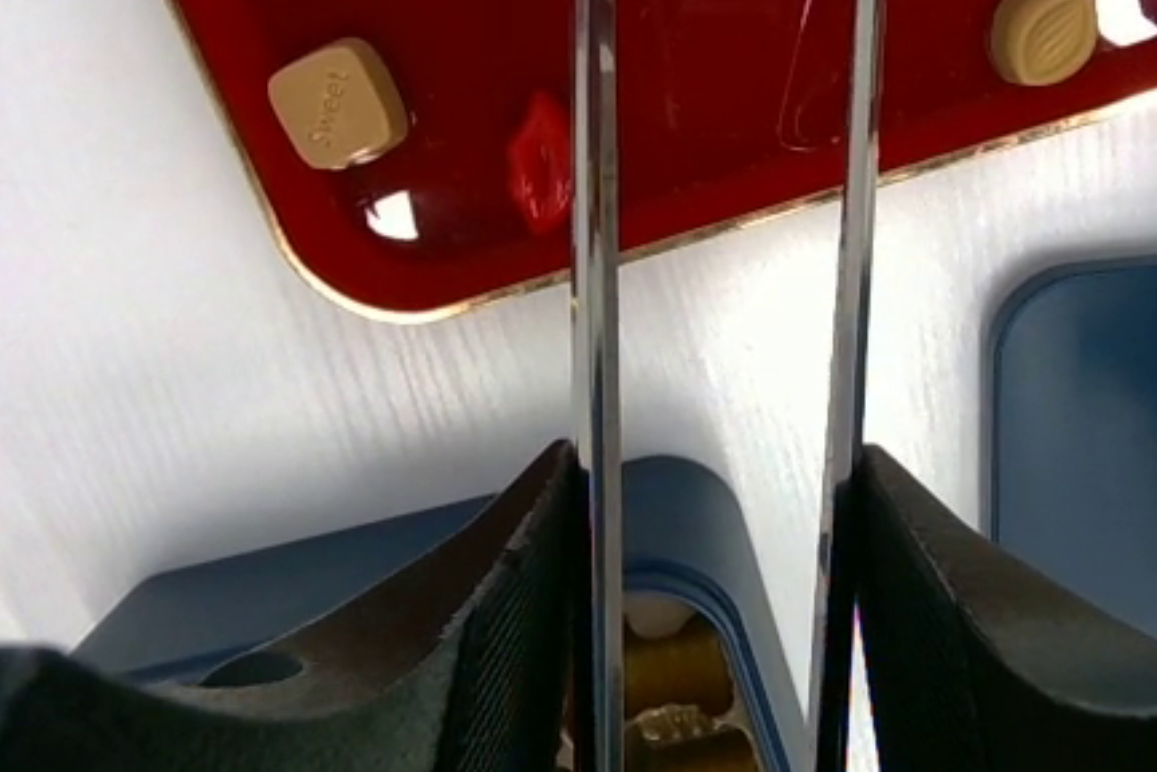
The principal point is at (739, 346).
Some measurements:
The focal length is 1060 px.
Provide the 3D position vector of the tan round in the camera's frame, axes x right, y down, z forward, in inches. 2.6, -2.7, 8.9
